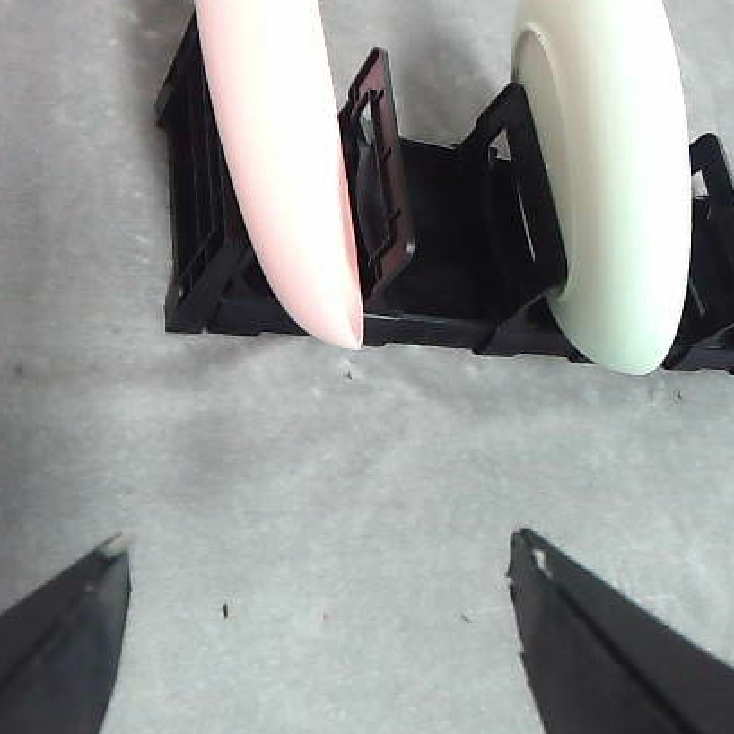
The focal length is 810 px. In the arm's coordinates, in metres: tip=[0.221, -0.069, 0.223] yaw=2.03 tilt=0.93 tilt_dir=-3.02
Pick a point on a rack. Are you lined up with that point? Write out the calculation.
Rack: at (454, 237)
Spot straight below the gripper: (93, 707)
Offset right in the image ≈ 0.151 m
Offset up in the image ≈ 0.229 m
Image right, in the arm's axes = (cos(yaw), sin(yaw)) = (cos(2.03), sin(2.03)) = (-0.443, 0.896)
Image up, in the arm's axes = (-sin(yaw), cos(yaw)) = (-0.896, -0.443)
Move = offset right × image right + offset up × image up = 0.151 × (-0.443, 0.896) + 0.229 × (-0.896, -0.443) = (-0.272, 0.034) m
New position = tip + move = (0.221, -0.069) + (-0.272, 0.034) = (-0.051, -0.035) m
Distance to move = √((-0.272)² + 0.034²) = 0.274 m
Lined up (within 0.02 m)? 0.274 ≥ 0.02, so no
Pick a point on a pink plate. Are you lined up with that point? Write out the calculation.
Pink plate: at (271, 112)
Spot straight below the gripper: (93, 707)
Offset right in the image ≈ 0.007 m
Offset up in the image ≈ 0.150 m
Image right, in the arm's axes = (cos(yaw), sin(yaw)) = (cos(2.03), sin(2.03)) = (-0.443, 0.896)
Image up, in the arm's axes = (-sin(yaw), cos(yaw)) = (-0.896, -0.443)
Move = offset right × image right + offset up × image up = 0.007 × (-0.443, 0.896) + 0.150 × (-0.896, -0.443) = (-0.138, -0.060) m
New position = tip + move = (0.221, -0.069) + (-0.138, -0.060) = (0.083, -0.129) m
Distance to move = √((-0.138)² + (-0.060)²) = 0.150 m
Lined up (within 0.02 m)? 0.150 ≥ 0.02, so no
